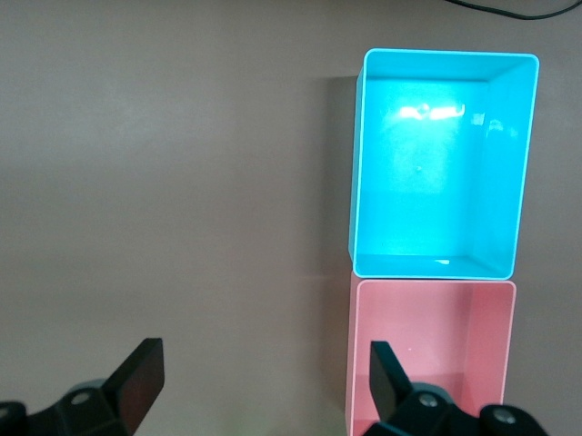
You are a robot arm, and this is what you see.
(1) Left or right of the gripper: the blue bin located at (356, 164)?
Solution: Right, no doubt.
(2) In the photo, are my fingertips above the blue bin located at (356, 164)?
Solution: No.
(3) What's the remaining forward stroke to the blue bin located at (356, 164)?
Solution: I'd say 0.372 m.
